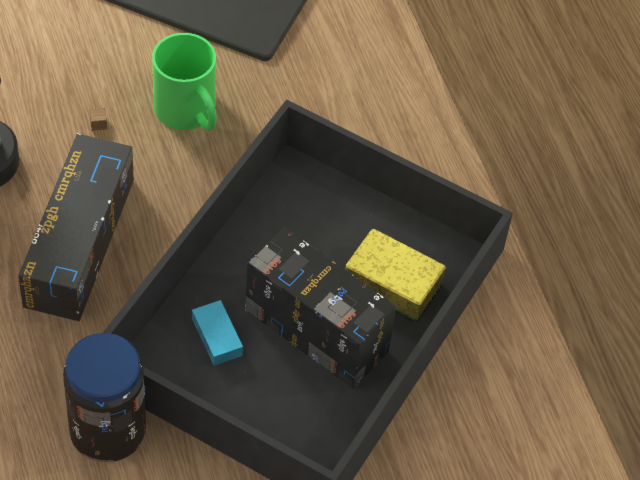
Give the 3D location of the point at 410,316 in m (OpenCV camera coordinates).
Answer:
(0.102, 0.086, 2.097)

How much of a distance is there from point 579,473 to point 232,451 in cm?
37.5

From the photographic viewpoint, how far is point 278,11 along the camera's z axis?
7.684 feet

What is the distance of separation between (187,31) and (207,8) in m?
0.041

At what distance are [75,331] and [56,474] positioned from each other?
0.585 feet

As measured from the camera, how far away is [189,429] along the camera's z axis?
78.76 inches

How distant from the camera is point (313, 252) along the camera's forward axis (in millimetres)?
2032

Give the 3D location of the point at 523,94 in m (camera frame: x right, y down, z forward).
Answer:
(0.376, -0.269, 3.439)

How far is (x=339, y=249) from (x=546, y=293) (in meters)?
1.104

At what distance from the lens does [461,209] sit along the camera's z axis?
7.028 ft

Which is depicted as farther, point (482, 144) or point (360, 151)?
point (482, 144)

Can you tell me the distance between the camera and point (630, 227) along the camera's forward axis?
3.281 meters

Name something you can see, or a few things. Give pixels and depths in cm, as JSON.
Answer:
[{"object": "mug", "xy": [191, 94], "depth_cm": 218.9}]

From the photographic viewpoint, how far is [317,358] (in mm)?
2058

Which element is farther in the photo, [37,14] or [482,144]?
[482,144]

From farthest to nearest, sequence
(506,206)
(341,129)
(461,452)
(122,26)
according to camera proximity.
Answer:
(506,206) → (122,26) → (341,129) → (461,452)

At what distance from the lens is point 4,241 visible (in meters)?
2.137

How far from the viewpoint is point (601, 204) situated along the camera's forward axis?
330.6 centimetres
